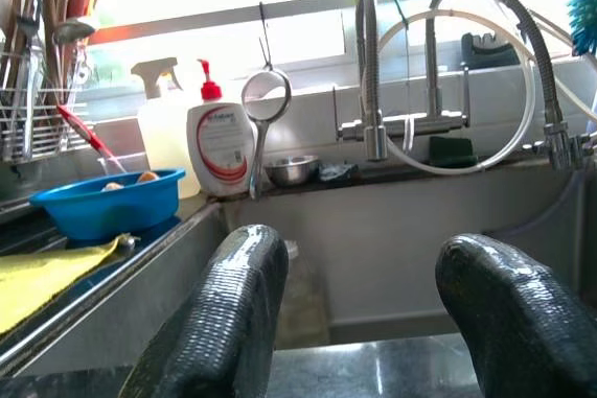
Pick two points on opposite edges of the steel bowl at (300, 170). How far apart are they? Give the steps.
Actual size ≈ 7.2 cm
Edges: (267, 174), (318, 168)
Size in the image = √((318 - 267)² + (174 - 168)²) = 51 px
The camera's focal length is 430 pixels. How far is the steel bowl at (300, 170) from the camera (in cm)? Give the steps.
Distance from the camera = focal length × actual size / size in the image = 430 × 7.2 / 51 = 60.7 cm
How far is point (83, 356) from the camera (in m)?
0.287
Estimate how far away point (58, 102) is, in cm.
56.0
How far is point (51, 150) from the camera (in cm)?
54.0
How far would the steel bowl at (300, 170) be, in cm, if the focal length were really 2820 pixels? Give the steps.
Distance from the camera = focal length × actual size / size in the image = 2820 × 7.2 / 51 = 398.1 cm
